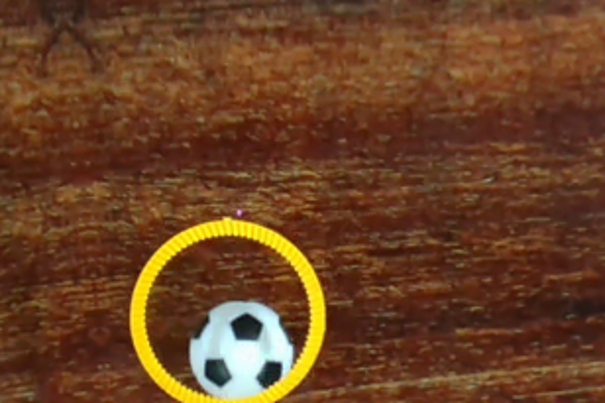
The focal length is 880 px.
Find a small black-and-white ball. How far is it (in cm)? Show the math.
Pixel: (242, 348)
Edge pixels: (193, 372), (281, 328)
Span in pixels = √((281 - 193)² + (372 - 328)²) = 98 px
Physical span ≈ 3.3 cm
Depth = focal length × physical span / span in pixels = 880 × 3.3 / 98 = 29.6 cm
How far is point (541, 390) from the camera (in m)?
0.327
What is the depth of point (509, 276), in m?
0.325
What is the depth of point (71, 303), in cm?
31.8
